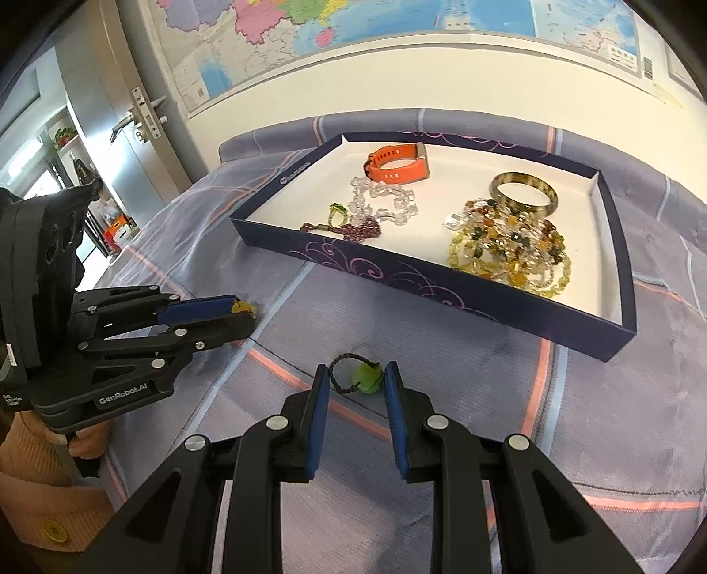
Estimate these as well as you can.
The distance between the lens and pixel 412,149 is 9.6 in.
Of pixel 553,307 and pixel 349,319, the shallower in depth is pixel 553,307.
Of pixel 472,422 and pixel 202,421, the one nearer the lens is pixel 472,422.
Weighing pixel 309,363 against pixel 531,157 for camera distance, the nearer is pixel 309,363.
